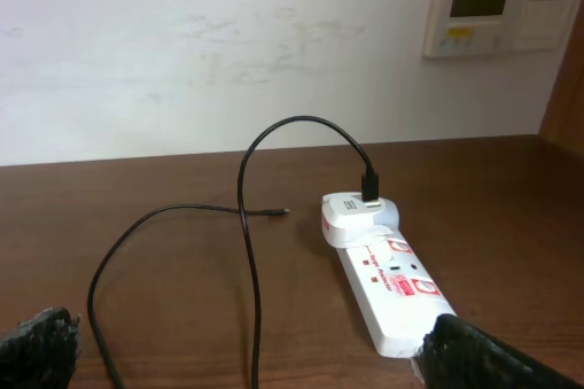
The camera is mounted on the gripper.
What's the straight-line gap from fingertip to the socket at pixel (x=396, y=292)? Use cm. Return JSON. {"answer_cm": 24.0}
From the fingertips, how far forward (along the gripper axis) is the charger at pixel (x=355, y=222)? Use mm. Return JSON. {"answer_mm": 232}
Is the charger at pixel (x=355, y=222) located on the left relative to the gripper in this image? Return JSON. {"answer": false}
